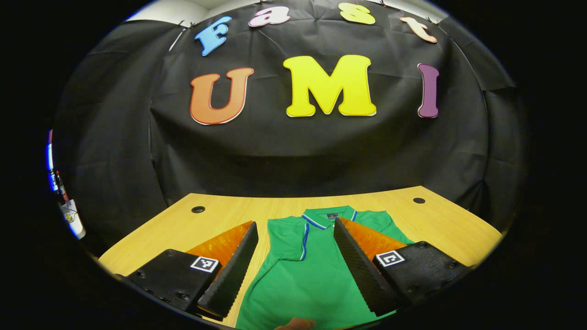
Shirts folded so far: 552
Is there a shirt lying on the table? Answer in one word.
Yes
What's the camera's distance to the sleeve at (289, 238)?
About 33.6cm.
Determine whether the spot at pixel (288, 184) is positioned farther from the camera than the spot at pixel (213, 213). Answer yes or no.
yes
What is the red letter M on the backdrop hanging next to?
The M is yellow, and it hangs between the U and the I.
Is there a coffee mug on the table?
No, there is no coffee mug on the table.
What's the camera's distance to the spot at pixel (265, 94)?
Maybe 49.9cm.
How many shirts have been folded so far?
552 shirts
